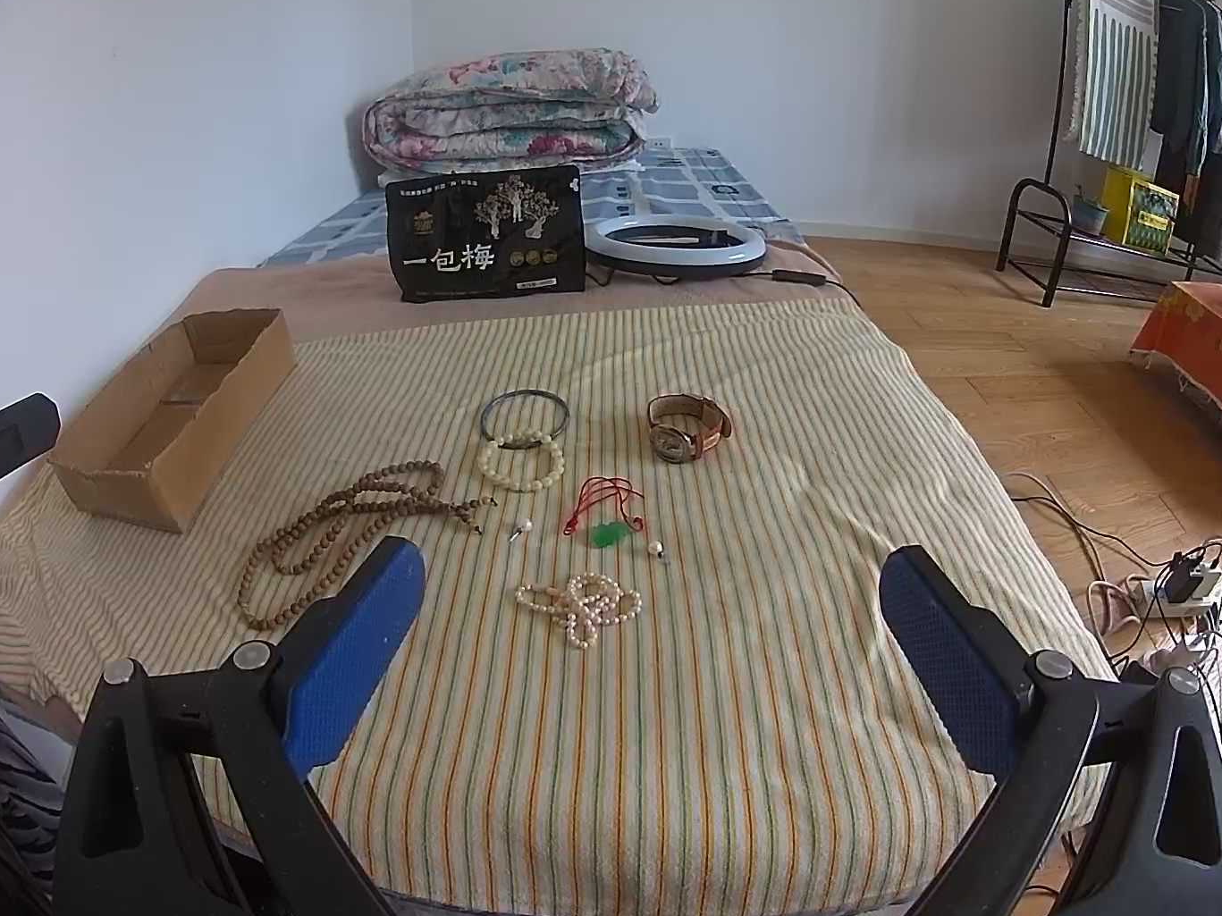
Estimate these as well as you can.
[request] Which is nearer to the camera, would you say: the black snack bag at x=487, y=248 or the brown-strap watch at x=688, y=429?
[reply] brown-strap watch
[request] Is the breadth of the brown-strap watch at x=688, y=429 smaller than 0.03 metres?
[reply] no
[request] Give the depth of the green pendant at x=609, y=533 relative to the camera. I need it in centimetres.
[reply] 32.8
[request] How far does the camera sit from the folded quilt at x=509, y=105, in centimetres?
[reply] 120.1
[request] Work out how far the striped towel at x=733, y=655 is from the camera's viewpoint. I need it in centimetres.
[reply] 25.6
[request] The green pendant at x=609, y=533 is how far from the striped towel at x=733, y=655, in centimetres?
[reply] 11.0
